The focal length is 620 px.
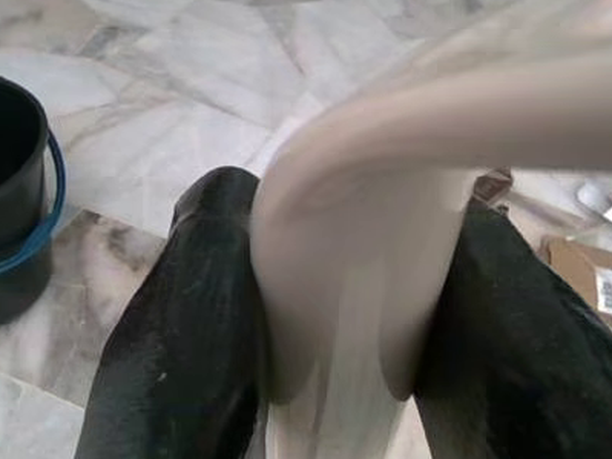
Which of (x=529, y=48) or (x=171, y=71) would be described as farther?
(x=171, y=71)

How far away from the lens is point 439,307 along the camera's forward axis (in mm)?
74

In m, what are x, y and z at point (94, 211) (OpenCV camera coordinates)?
(-0.366, -0.032, 1.037)

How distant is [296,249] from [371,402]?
0.04 meters

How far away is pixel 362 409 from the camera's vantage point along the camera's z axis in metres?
0.09

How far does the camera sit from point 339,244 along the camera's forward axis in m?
0.06

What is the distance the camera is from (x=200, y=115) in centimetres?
125.2

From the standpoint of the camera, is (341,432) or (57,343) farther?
(57,343)

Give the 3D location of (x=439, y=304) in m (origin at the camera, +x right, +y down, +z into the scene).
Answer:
(0.015, 0.009, 0.074)

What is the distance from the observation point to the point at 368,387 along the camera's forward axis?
84 millimetres

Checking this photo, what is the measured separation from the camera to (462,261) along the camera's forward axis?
0.07 meters

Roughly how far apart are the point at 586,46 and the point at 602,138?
1.2 cm

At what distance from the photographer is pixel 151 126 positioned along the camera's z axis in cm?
120.8

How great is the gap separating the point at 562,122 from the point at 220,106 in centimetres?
125.7

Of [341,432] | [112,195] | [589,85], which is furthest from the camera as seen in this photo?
[112,195]

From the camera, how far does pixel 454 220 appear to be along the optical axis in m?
0.07

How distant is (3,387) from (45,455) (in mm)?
116

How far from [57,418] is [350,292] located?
2.734 ft

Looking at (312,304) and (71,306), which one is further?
(71,306)

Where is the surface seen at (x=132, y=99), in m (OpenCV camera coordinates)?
(-0.366, -0.276, 1.261)

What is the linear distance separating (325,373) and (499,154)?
0.109ft

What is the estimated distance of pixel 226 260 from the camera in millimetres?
67

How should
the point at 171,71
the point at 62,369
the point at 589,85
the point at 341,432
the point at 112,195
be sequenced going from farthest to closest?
the point at 171,71, the point at 112,195, the point at 62,369, the point at 341,432, the point at 589,85
